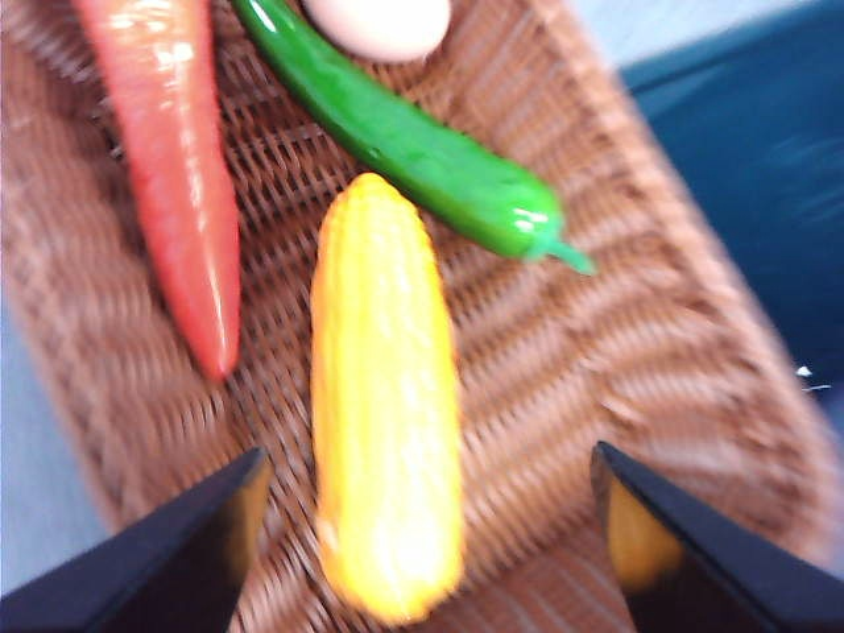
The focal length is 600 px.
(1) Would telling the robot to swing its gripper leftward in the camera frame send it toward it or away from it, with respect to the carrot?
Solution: Toward it.
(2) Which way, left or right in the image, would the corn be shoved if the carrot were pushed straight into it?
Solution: Right.
